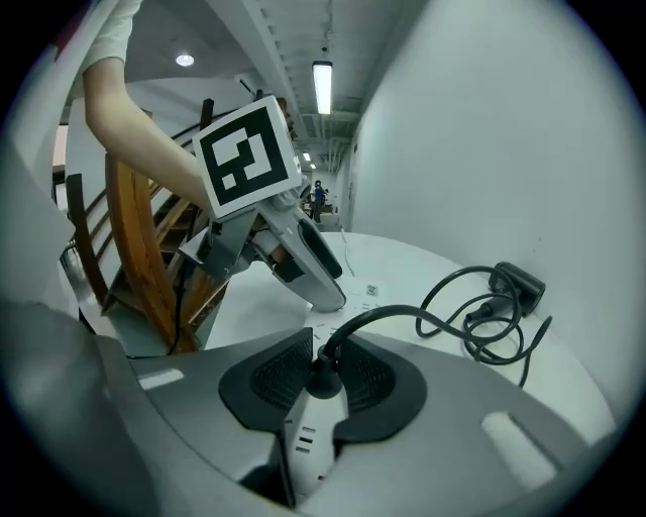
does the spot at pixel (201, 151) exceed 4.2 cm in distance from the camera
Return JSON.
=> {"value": true}
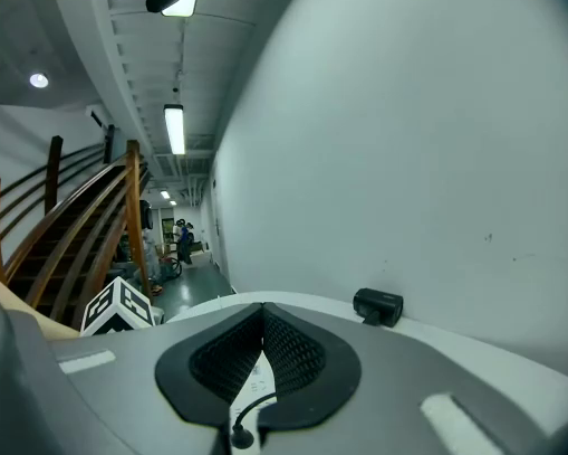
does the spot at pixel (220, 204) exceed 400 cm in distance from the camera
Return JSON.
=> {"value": false}
